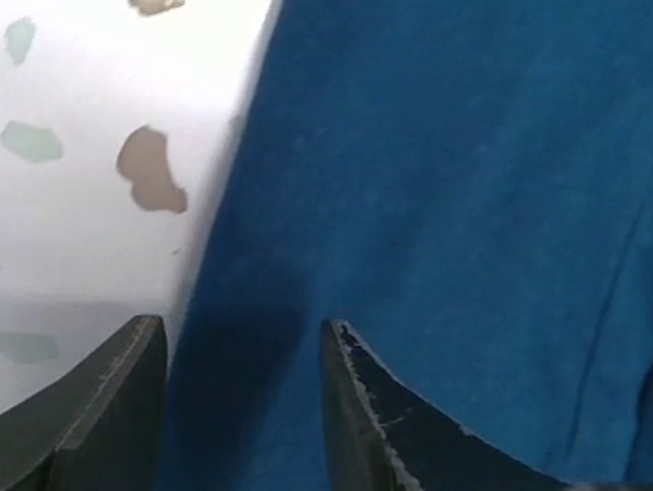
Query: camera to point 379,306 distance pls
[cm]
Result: Point 379,306 sits about 17.9 cm away.
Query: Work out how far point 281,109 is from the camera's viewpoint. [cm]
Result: 15.7 cm.
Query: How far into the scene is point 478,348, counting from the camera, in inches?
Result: The camera is 7.6 in from point 478,348.
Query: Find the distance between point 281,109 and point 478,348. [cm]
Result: That's roughly 8.1 cm.
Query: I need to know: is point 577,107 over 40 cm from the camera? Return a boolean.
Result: false
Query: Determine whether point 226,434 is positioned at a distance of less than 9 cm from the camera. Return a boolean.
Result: false
